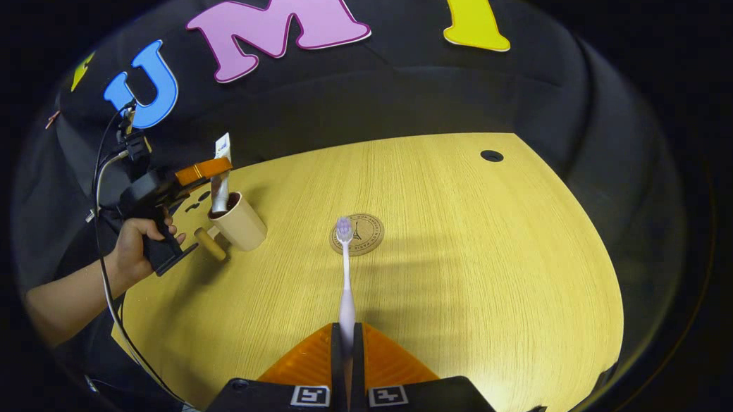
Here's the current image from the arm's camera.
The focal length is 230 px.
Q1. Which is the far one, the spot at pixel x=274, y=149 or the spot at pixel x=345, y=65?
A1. spot at pixel x=274, y=149

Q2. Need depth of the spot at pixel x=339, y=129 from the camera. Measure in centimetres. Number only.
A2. 57.1

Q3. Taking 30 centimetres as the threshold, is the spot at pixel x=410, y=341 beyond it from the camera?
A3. No

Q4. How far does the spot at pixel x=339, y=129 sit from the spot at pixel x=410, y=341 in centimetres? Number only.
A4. 55.3

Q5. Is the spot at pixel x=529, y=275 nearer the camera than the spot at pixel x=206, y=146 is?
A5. Yes

